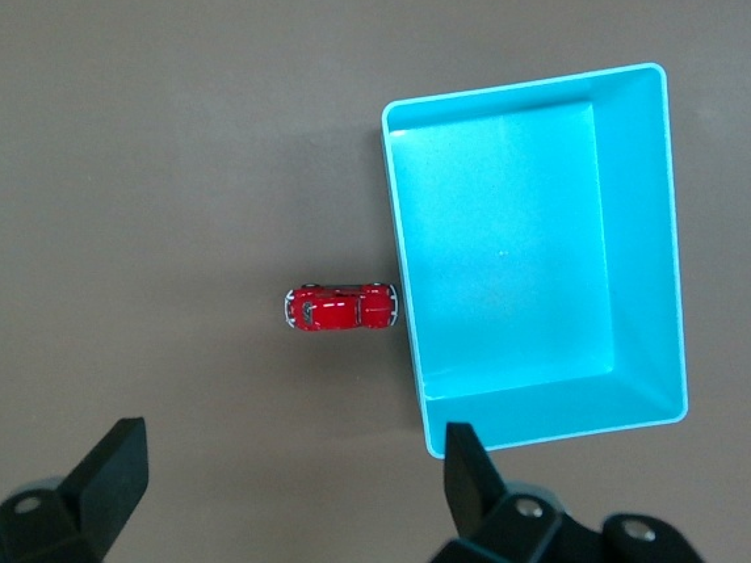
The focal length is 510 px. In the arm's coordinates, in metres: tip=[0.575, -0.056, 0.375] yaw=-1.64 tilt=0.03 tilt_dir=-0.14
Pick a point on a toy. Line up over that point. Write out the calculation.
Toy: pixel (314, 307)
Where the gripper would land: (320, 275)
Error right in the picture ≈ -0.005 m
Error up in the picture ≈ -0.027 m
Picture right, in the arm's axes = (cos(yaw), sin(yaw)) = (cos(-1.64), sin(-1.64)) = (-0.069, -0.998)
Picture up, in the arm's axes = (-sin(yaw), cos(yaw)) = (0.998, -0.069)
Move = error right · picture right + error up · picture up = -0.005 · (-0.069, -0.998) + (-0.027) · (0.998, -0.069) = (-0.027, 0.007) m
Goal = tip + move = (0.575, -0.056) + (-0.027, 0.007) = (0.548, -0.049) m
Length of the move = √((-0.027)² + 0.007²) = 0.028 m
Lined up to begin with (within 0.02 m)? 0.028 ≥ 0.02, so no
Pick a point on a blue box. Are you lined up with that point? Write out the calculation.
Blue box: pixel (533, 201)
Where the gripper would land: (320, 275)
Error right in the picture ≈ 0.225 m
Error up in the picture ≈ 0.075 m
Picture right, in the arm's axes = (cos(yaw), sin(yaw)) = (cos(-1.64), sin(-1.64)) = (-0.069, -0.998)
Picture up, in the arm's axes = (-sin(yaw), cos(yaw)) = (0.998, -0.069)
Move = error right · picture right + error up · picture up = 0.225 · (-0.069, -0.998) + 0.075 · (0.998, -0.069) = (0.059, -0.230) m
Goal = tip + move = (0.575, -0.056) + (0.059, -0.230) = (0.634, -0.286) m
Length of the move = √(0.059² + (-0.230)²) = 0.237 m
Lined up (within 0.02 m)? 0.237 ≥ 0.02, so no
